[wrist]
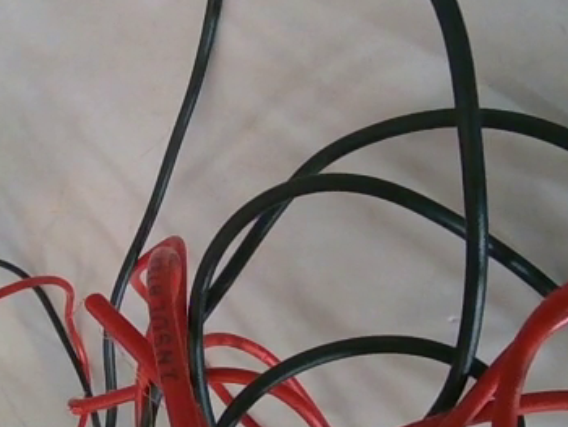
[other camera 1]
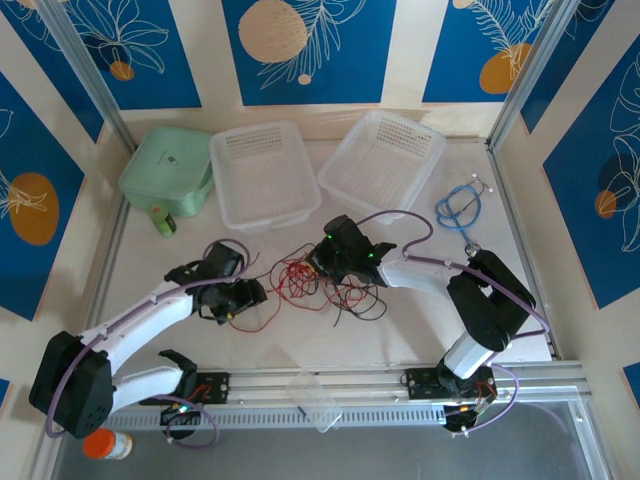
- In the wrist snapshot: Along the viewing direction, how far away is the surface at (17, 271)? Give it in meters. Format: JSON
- {"value_m": 0.289}
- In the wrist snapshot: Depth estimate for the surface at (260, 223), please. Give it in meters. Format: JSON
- {"value_m": 0.154}
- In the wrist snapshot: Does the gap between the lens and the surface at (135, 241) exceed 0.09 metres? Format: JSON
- {"value": true}
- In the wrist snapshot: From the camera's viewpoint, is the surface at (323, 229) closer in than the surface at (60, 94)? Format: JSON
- {"value": true}
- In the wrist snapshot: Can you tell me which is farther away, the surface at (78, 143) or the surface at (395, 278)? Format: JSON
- {"value": "surface at (78, 143)"}
